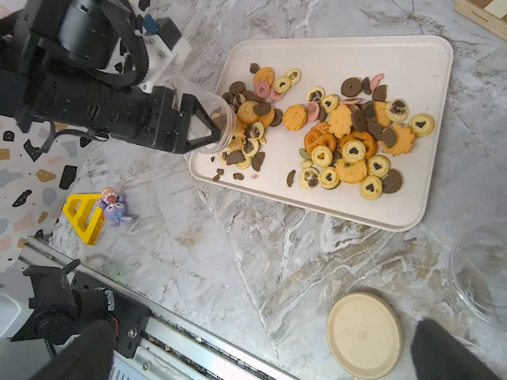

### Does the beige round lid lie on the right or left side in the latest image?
right

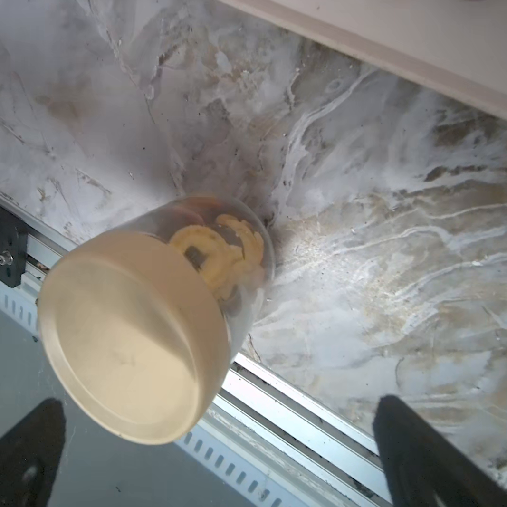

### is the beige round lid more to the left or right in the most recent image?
left

